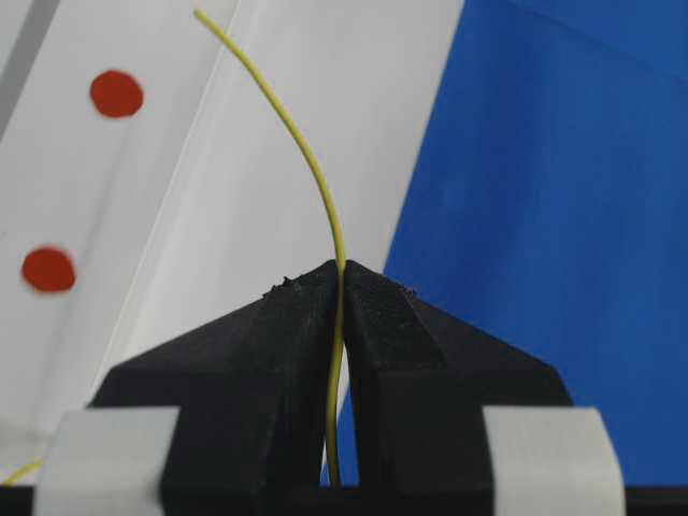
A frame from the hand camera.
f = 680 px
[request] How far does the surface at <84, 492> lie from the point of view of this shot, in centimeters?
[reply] Approximately 6.4 cm.
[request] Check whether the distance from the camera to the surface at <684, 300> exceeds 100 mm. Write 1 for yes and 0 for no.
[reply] 1
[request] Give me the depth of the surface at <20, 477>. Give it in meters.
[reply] Approximately 0.226 m.
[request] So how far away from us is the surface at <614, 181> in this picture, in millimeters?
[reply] Approximately 300 mm.
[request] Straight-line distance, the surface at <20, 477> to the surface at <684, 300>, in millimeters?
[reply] Approximately 276 mm.
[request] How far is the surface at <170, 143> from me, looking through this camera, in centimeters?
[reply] Approximately 23.2 cm.
